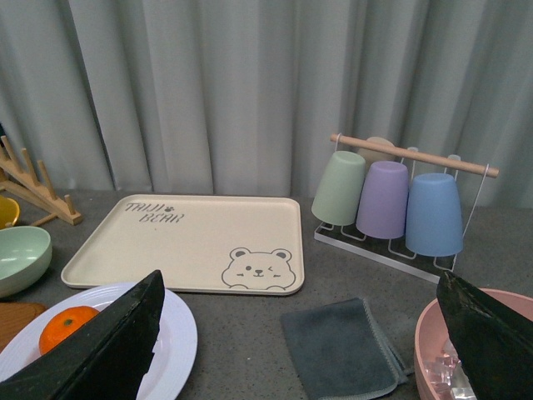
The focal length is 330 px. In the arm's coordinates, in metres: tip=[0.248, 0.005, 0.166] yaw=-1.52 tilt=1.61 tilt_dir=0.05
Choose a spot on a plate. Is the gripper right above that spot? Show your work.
Plate: pixel (176, 333)
Spot straight below the gripper: below the picture
Offset right in the picture ≈ -0.122 m
Offset up in the picture ≈ 0.198 m
Picture right, in the arm's axes = (cos(yaw), sin(yaw)) = (cos(-1.52), sin(-1.52)) = (0.051, -0.999)
Picture up, in the arm's axes = (-sin(yaw), cos(yaw)) = (0.999, 0.051)
Move = offset right × picture right + offset up × picture up = -0.122 × (0.051, -0.999) + 0.198 × (0.999, 0.051) = (0.192, 0.132) m
New position = tip + move = (0.248, 0.005) + (0.192, 0.132) = (0.440, 0.137) m
Distance to move = √(0.192² + 0.132²) = 0.233 m
Lined up (within 0.02 m)? 0.233 ≥ 0.02, so no
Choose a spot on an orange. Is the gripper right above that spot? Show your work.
Orange: pixel (66, 326)
Spot straight below the gripper: below the picture
Offset right in the picture ≈ -0.231 m
Offset up in the picture ≈ 0.174 m
Picture right, in the arm's axes = (cos(yaw), sin(yaw)) = (cos(-1.52), sin(-1.52)) = (0.051, -0.999)
Picture up, in the arm's axes = (-sin(yaw), cos(yaw)) = (0.999, 0.051)
Move = offset right × picture right + offset up × picture up = -0.231 × (0.051, -0.999) + 0.174 × (0.999, 0.051) = (0.162, 0.240) m
New position = tip + move = (0.248, 0.005) + (0.162, 0.240) = (0.410, 0.245) m
Distance to move = √(0.162² + 0.240²) = 0.290 m
Lined up (within 0.02 m)? 0.290 ≥ 0.02, so no
